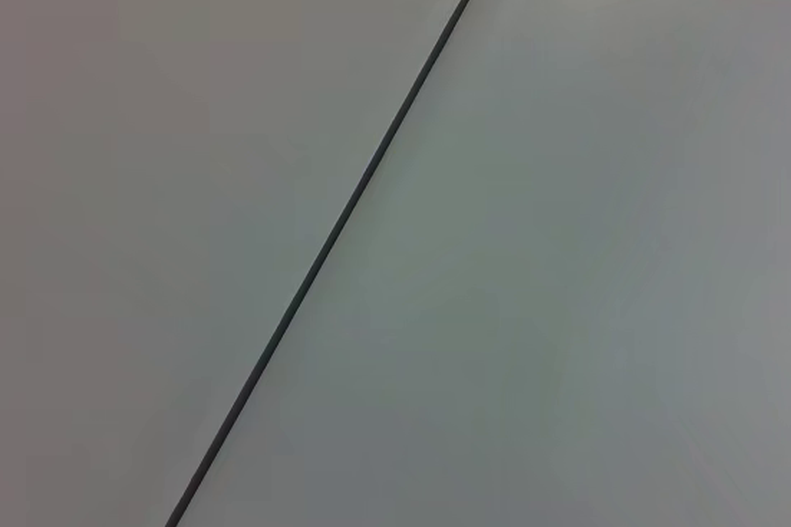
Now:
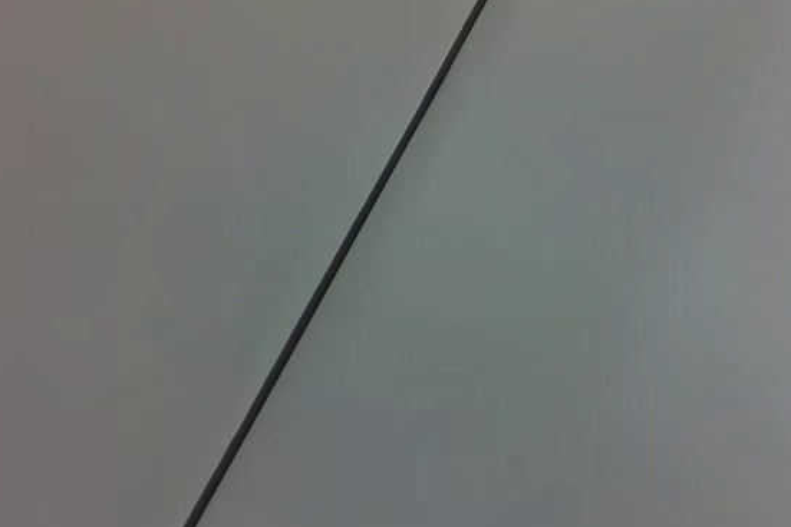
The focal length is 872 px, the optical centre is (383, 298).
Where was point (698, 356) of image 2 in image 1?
[620, 422]
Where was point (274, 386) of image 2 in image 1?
[218, 454]
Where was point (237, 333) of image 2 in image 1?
[182, 403]
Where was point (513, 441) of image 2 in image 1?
[448, 505]
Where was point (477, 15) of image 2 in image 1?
[414, 98]
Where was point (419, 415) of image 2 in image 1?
[359, 481]
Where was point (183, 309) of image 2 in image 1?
[129, 380]
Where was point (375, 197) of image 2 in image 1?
[317, 269]
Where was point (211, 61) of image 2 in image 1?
[160, 143]
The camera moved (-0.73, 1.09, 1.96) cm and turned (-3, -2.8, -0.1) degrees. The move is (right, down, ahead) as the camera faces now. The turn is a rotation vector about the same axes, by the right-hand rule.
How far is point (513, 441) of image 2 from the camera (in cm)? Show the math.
In image 1: (448, 505)
Lens distortion: small
With the camera's turn undone = (448, 505) rotated by (3, 2.8, 0.1) degrees = (490, 458)
Parallax in x = 490 − 513 = -23 px
Pixels from centre = 490 − 383 = 107 px
Depth = (focal length × move right − pixels from centre × move ahead) / parallax = (872 × (-0.73) − 107 × 1.96) / (-23) = (-636.56 − 209.72) / (-23) = -846.28 / (-23) = 36.8 cm
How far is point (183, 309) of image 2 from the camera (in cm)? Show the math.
In image 1: (129, 380)
Lens distortion: small
With the camera's turn undone = (129, 380) rotated by (3, 2.8, 0.1) degrees = (175, 333)
Parallax in y = 333 − 309 = 24 px
Pixels from centre = 333 − 298 = 35 px
Depth = (focal length × move down − pixels from centre × move ahead) / parallax = (872 × 1.09 − 35 × 1.96) / 24 = (950.48 − 68.6) / 24 = 881.88 / 24 = 36.7 cm
